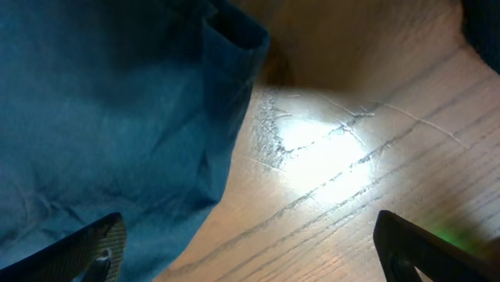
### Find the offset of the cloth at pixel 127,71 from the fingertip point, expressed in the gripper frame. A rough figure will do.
left: 61 mm, up: 49 mm, forward: 59 mm

